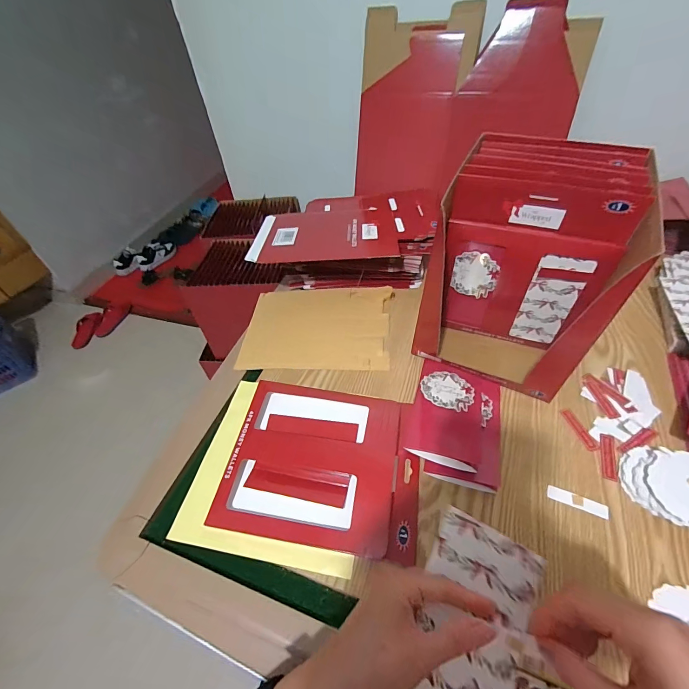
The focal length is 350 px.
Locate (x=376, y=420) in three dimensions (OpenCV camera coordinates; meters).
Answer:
(0.041, 0.098, 0.446)

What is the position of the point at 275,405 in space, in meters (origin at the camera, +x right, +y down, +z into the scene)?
(-0.094, 0.083, 0.472)

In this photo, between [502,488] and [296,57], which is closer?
[502,488]

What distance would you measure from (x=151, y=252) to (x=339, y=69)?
1.01 m

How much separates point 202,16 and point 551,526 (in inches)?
43.41

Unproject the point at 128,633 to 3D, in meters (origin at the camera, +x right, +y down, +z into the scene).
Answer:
(-0.522, 0.697, 0.834)

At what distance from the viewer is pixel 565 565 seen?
342mm

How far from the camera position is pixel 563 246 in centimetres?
39.2

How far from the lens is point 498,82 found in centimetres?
62.8

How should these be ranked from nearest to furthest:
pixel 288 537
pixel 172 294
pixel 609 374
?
pixel 288 537 → pixel 609 374 → pixel 172 294

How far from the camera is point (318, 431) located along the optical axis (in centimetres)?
45.2

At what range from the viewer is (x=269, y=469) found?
422mm

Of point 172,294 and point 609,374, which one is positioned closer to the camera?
point 609,374

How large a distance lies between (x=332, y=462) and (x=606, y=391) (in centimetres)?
37.3

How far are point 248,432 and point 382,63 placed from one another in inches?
27.59

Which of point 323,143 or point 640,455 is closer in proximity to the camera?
point 640,455

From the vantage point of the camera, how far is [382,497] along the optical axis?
0.38 m

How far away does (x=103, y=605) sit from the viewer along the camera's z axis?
2.681ft

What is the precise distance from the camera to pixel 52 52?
104.4 cm

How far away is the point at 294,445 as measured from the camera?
1.453 ft

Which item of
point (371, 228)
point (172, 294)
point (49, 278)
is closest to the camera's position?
point (371, 228)

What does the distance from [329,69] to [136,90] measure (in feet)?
2.65

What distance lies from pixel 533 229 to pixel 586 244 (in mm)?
56
